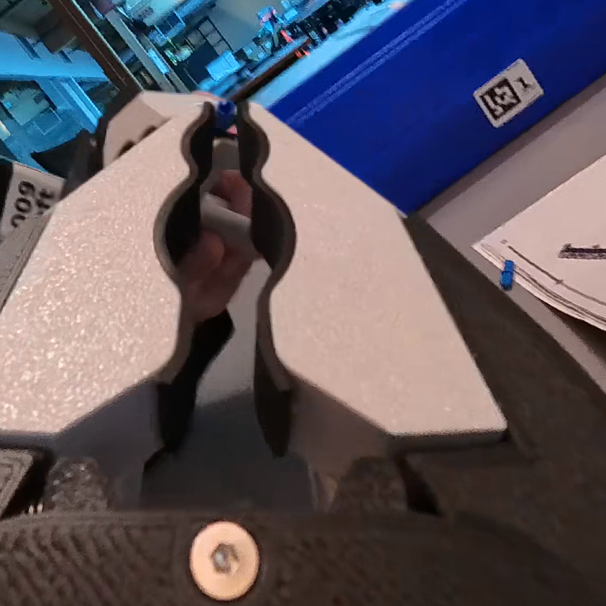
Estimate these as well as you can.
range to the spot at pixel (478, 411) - 74 millimeters
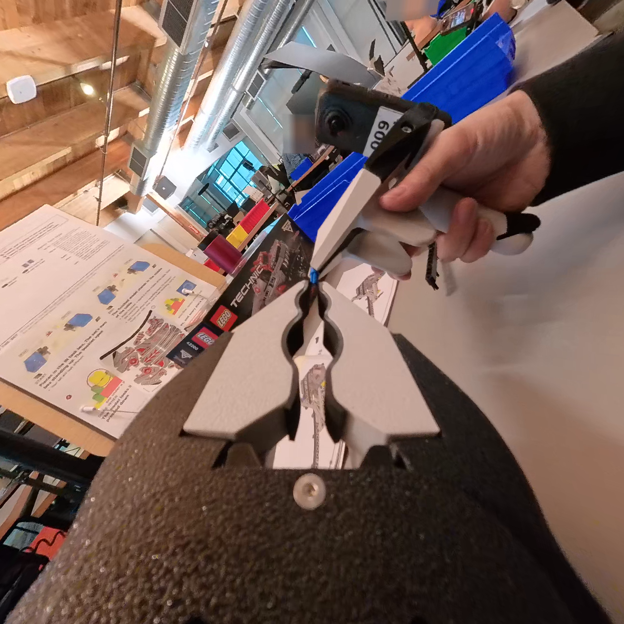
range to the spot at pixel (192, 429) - 65 millimeters
